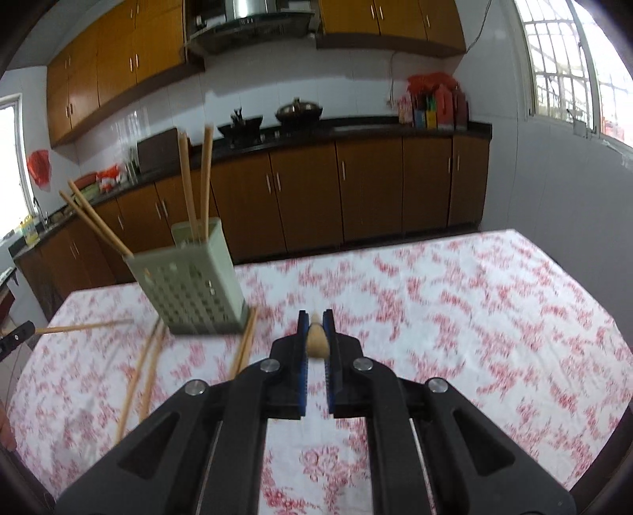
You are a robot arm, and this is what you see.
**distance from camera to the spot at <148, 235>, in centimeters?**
Around 141.0 cm

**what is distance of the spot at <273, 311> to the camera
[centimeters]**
Around 34.5 cm

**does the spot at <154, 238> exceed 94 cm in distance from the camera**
Yes

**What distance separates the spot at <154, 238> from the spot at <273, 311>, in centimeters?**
Around 153.9 cm

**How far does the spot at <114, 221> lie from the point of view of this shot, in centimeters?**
Around 130.8 cm

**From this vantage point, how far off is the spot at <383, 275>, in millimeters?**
Around 386 mm

